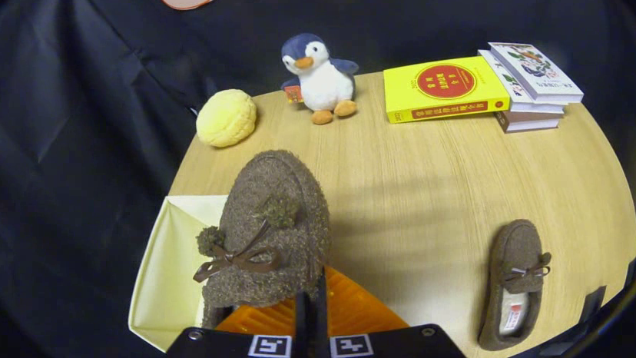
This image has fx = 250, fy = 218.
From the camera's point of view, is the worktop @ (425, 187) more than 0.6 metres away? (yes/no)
no
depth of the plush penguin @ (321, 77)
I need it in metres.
0.499 metres
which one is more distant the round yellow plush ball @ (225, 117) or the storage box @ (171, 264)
the round yellow plush ball
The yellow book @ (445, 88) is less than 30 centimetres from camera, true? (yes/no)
no
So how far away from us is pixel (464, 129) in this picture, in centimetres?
43.8 centimetres
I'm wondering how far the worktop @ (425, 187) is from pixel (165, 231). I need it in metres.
0.436 metres
